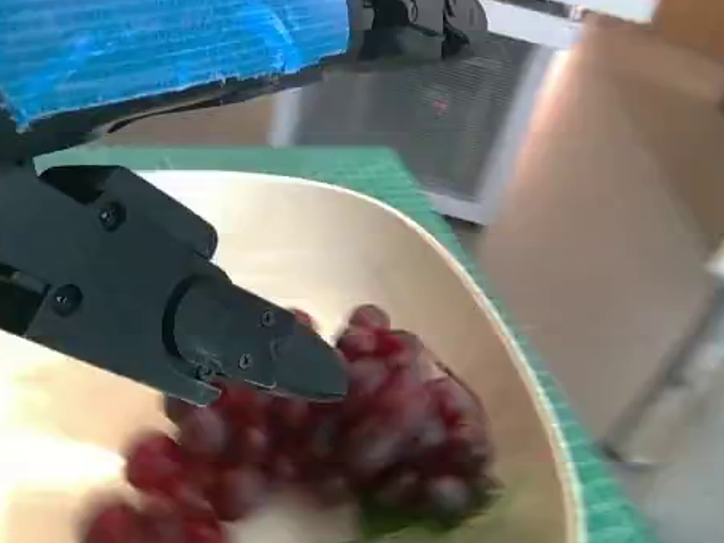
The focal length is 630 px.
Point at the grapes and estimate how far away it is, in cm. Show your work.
Pixel: (375, 429)
Opposite edges: (125, 460), (481, 404)
Span in the image = √((481 − 125)² + (460 − 404)²) = 360 px
Physical span ≈ 13.1 cm
Distance = focal length × physical span / span in the image = 630 × 13.1 / 360 = 22.9 cm
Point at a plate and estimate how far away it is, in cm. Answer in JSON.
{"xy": [327, 231], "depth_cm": 31.6}
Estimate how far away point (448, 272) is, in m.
0.293
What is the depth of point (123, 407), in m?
0.250
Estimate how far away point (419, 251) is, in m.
0.302
